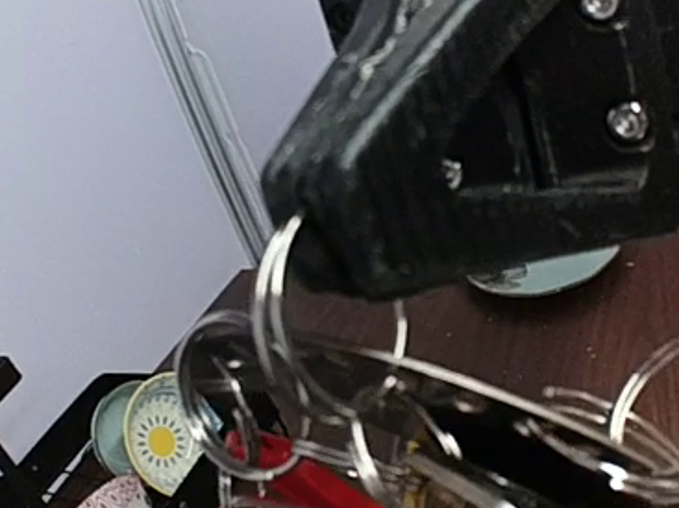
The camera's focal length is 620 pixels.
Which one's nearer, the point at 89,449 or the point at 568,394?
point at 568,394
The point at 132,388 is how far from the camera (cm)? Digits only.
59.9
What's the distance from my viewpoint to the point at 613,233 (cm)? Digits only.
9.0
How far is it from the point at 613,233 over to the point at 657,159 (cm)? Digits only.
1.8
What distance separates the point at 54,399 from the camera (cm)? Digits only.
69.4
